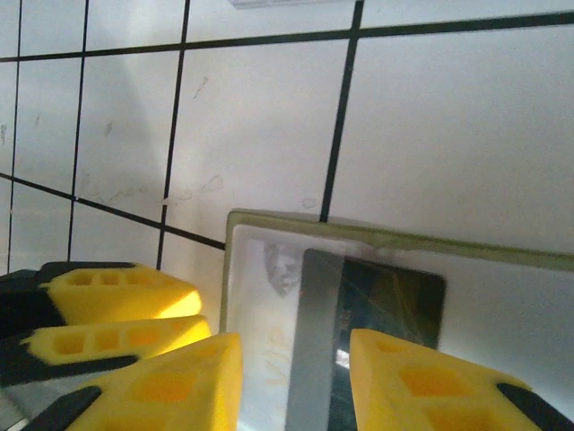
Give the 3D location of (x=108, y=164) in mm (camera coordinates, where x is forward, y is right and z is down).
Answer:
(230, -117, -36)

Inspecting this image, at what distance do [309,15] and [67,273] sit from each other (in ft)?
0.510

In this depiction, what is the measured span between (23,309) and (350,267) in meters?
0.133

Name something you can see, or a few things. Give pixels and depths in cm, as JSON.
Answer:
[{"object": "dark card", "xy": [386, 305], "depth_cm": 12.8}]

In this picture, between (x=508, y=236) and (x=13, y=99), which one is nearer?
(x=508, y=236)

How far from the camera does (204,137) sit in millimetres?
184

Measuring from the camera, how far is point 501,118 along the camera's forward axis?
0.115 meters

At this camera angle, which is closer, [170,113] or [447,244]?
[447,244]

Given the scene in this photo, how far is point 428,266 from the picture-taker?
124mm

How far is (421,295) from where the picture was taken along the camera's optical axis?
12.3 centimetres

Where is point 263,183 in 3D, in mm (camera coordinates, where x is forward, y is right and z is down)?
(165, -11, -17)

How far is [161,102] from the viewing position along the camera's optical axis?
0.201 metres

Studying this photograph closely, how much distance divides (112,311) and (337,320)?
100 millimetres

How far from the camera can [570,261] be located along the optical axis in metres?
0.105

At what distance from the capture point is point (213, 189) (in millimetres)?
182

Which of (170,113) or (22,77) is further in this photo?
(22,77)

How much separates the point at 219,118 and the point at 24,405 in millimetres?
136

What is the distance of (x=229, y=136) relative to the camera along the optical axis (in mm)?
175
